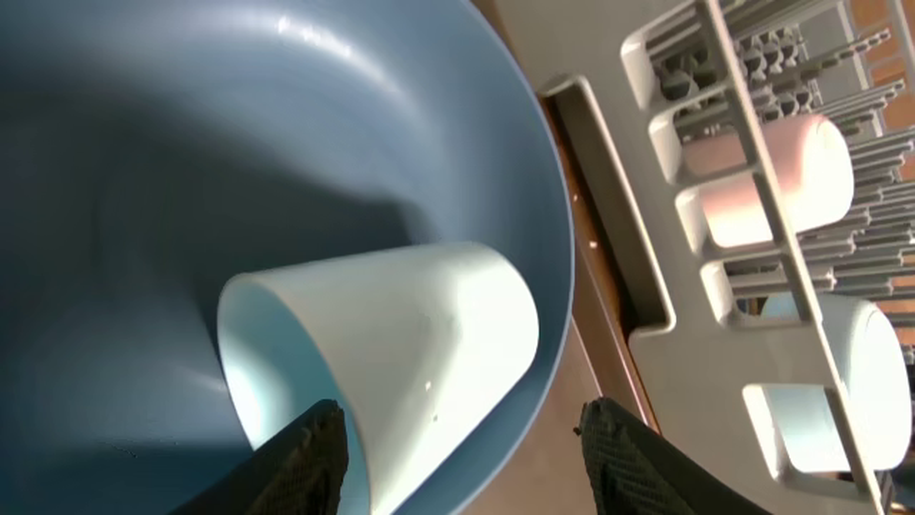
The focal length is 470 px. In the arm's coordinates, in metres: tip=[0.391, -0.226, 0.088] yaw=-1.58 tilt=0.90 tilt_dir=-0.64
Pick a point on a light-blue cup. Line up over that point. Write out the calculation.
Light-blue cup: pixel (415, 344)
Going straight down, the gripper lands at: (413, 414)
Offset right in the image ≈ 0.002 m
Offset up in the image ≈ 0.017 m
Image right, in the arm's axes = (cos(yaw), sin(yaw)) = (cos(-1.58), sin(-1.58)) = (-0.009, -1.000)
Image up, in the arm's axes = (-sin(yaw), cos(yaw)) = (1.000, -0.009)
Move = offset right · image right + offset up · image up = 0.002 · (-0.009, -1.000) + 0.017 · (1.000, -0.009) = (0.017, -0.002) m
New position = tip + move = (0.391, -0.226) + (0.017, -0.002) = (0.408, -0.228) m
Length of the move = √(0.017² + (-0.002)²) = 0.017 m
Already lined up (within 0.02 m)? 0.017 < 0.02, so yes
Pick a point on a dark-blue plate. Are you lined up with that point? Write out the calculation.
Dark-blue plate: pixel (215, 142)
Going straight down, the gripper lands at: (413, 414)
Offset right in the image ≈ -0.041 m
Offset up in the image ≈ 0.088 m
Image right, in the arm's axes = (cos(yaw), sin(yaw)) = (cos(-1.58), sin(-1.58)) = (-0.009, -1.000)
Image up, in the arm's axes = (-sin(yaw), cos(yaw)) = (1.000, -0.009)
Move = offset right · image right + offset up · image up = -0.041 · (-0.009, -1.000) + 0.088 · (1.000, -0.009) = (0.088, 0.040) m
New position = tip + move = (0.391, -0.226) + (0.088, 0.040) = (0.479, -0.186) m
Length of the move = √(0.088² + 0.040²) = 0.097 m
Lined up (within 0.02 m)? 0.097 ≥ 0.02, so no
